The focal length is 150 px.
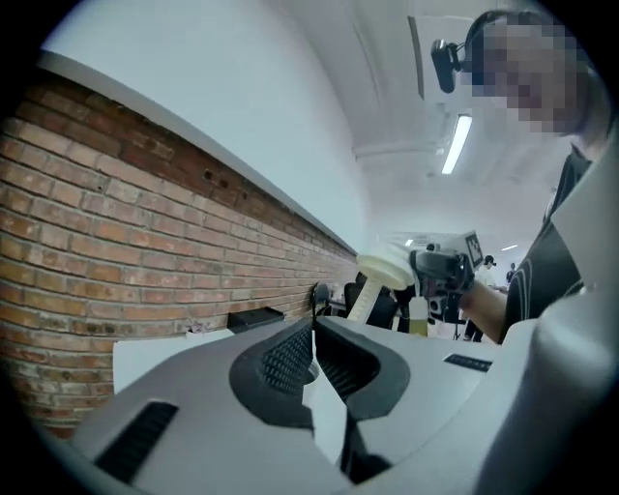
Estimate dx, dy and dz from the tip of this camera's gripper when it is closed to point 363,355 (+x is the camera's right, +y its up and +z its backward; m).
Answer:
(0.020, -0.004, 0.046)

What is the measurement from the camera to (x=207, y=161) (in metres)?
0.445

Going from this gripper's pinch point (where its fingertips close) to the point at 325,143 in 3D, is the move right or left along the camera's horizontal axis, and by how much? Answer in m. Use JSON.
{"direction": "right", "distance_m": 0.119}

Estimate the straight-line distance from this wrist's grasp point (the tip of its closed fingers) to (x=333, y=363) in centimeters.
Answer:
3.9

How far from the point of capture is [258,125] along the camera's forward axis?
1.551 feet

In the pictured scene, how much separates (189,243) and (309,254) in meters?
0.852

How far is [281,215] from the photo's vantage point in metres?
0.857

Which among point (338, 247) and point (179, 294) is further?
point (338, 247)

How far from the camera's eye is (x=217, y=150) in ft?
1.285

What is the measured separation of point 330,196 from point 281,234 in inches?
21.16

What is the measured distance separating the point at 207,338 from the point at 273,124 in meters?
0.944

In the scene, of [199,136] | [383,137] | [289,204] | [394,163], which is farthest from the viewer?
[394,163]

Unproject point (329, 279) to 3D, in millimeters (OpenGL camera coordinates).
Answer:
(218, -365, -1575)

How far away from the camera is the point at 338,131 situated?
4.164 ft

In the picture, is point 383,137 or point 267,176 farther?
point 383,137

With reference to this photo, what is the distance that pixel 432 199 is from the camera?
2497 mm

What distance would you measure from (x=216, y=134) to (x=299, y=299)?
1.068 meters

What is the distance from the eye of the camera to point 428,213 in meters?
2.568

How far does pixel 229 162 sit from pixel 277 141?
254 millimetres

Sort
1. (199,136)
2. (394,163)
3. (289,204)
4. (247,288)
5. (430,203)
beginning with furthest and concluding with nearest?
(430,203) > (394,163) > (289,204) > (247,288) > (199,136)

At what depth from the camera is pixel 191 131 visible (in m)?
0.297

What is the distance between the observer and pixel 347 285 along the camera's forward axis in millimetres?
1226

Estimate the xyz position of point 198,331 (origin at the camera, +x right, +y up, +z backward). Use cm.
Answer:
(-38.4, -29.3, -39.2)

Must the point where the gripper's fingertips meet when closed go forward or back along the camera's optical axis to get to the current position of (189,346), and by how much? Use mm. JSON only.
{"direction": "forward", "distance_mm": 240}

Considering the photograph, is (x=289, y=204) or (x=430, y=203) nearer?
(x=289, y=204)

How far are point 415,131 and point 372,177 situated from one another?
121.2cm

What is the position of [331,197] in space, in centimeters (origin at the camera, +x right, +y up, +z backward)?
(17.8, 40.4, -115.3)
